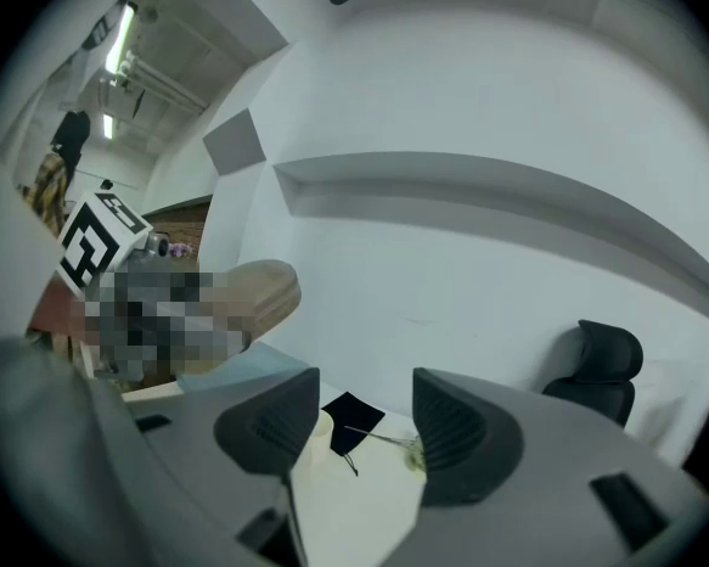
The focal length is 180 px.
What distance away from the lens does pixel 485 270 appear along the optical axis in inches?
17.67

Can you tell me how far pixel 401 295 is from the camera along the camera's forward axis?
1.777ft

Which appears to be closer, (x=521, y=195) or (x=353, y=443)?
(x=353, y=443)

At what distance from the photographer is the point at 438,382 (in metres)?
0.09

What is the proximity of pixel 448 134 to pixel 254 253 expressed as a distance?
27.83 inches

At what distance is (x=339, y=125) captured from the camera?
18.62 inches

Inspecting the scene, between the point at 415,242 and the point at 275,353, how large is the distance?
58.6 cm

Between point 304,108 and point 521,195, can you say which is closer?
point 521,195

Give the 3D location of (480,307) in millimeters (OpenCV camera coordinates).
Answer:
(355, 70, 453)

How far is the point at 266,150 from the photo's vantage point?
1.763ft

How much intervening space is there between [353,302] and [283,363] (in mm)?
298

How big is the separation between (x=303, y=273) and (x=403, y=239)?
0.39m

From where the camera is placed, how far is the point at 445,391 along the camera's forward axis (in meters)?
0.08

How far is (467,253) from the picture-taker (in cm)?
47.0

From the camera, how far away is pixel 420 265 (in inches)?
20.59

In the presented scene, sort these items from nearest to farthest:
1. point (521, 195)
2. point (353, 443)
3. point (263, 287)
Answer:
point (263, 287)
point (353, 443)
point (521, 195)

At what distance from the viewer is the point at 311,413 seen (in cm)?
9.3

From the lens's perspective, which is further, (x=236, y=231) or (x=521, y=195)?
(x=236, y=231)

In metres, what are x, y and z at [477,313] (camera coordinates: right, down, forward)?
(0.345, 0.087, 0.456)

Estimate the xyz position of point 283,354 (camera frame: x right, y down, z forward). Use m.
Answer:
(-0.244, 0.246, 0.594)

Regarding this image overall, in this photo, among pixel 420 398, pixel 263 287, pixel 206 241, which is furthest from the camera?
pixel 206 241

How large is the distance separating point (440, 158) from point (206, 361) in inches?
22.38

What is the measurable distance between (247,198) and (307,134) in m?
0.31
